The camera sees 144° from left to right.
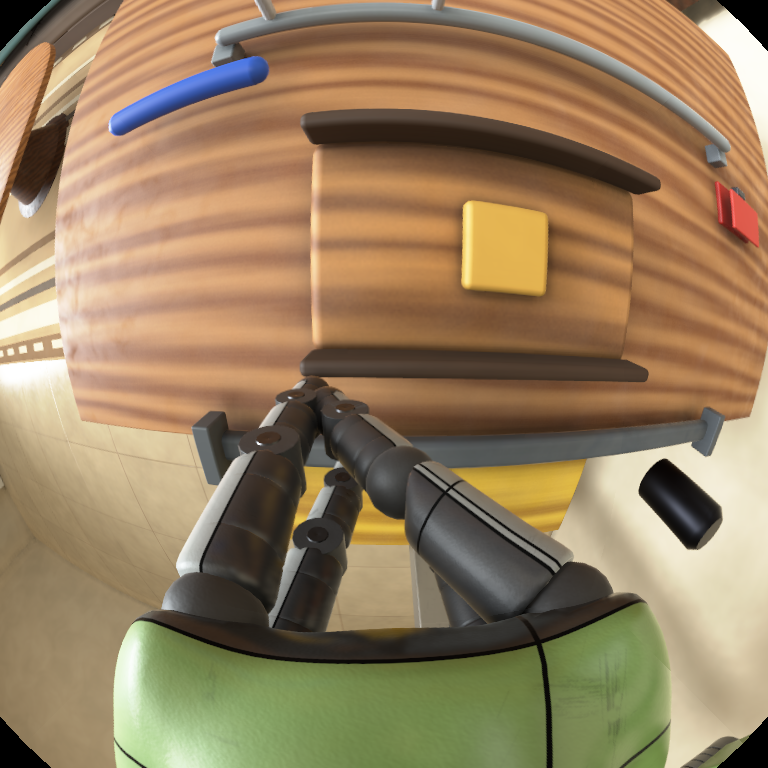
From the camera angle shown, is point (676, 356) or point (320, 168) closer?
point (320, 168)

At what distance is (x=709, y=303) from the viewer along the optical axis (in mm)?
194

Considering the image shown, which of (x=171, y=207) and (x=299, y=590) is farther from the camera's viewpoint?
(x=171, y=207)

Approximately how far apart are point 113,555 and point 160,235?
3.04m

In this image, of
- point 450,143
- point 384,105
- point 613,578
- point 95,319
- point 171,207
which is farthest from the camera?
point 613,578

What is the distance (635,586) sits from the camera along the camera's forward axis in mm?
668

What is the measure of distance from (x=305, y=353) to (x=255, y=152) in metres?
0.16

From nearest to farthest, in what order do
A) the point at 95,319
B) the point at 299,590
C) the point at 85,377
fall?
the point at 299,590 → the point at 95,319 → the point at 85,377

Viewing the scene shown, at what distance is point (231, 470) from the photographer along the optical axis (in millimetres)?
66

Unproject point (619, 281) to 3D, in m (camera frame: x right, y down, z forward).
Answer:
(0.159, -0.069, 0.156)

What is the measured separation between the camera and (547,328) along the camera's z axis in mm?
169

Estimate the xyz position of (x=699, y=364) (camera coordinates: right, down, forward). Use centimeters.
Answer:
(36.3, -2.2, 21.7)

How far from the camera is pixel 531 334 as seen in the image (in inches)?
6.70

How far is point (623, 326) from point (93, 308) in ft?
1.51

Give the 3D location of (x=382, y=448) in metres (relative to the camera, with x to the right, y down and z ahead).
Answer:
(0.000, 0.017, 0.077)

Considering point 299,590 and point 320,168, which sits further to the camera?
point 320,168

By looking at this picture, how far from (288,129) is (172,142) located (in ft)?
0.36

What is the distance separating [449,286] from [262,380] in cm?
15.5

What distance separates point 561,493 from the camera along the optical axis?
0.24 metres

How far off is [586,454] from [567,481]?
40 mm

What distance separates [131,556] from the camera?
156.5 cm

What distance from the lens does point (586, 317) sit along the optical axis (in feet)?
0.54

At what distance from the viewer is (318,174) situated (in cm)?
14.1
